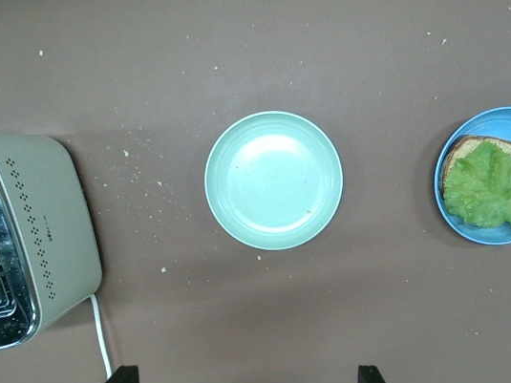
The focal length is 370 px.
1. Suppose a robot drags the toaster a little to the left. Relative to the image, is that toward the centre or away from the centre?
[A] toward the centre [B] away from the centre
[B]
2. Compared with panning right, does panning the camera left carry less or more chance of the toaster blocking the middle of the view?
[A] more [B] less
[A]
